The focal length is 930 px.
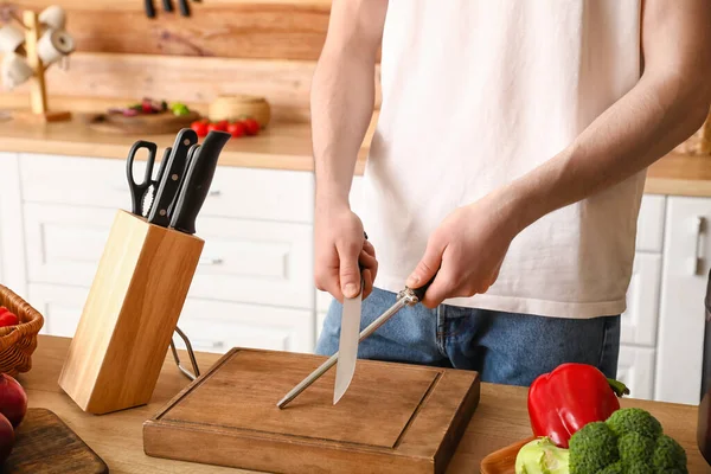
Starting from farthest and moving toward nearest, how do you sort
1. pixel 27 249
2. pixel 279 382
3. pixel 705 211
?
1. pixel 27 249
2. pixel 705 211
3. pixel 279 382

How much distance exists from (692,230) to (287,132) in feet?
3.93

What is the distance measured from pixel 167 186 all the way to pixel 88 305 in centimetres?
18

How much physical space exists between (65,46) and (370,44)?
186 cm

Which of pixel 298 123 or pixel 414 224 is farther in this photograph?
pixel 298 123

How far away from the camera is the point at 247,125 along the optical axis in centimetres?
266

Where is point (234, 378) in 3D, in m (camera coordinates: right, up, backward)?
(-0.14, -0.16, -1.07)

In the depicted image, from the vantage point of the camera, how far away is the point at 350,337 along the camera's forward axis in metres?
1.00

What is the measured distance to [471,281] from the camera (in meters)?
1.01

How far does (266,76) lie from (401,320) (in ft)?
6.09

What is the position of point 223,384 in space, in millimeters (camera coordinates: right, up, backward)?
(-149, -167, -1052)

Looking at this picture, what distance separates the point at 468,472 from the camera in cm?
92

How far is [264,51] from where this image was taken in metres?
2.94

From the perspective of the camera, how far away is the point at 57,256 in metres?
2.61

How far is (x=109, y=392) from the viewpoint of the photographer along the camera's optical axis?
1.04m

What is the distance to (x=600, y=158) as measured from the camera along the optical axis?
106cm

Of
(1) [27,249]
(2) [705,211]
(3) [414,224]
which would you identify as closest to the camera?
(3) [414,224]

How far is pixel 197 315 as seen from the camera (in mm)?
2510

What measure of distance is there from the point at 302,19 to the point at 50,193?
36.5 inches

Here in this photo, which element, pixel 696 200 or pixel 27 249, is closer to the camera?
pixel 696 200

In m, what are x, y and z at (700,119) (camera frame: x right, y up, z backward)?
(0.41, 0.14, -1.12)

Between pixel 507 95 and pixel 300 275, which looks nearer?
pixel 507 95

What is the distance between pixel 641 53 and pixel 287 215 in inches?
53.2
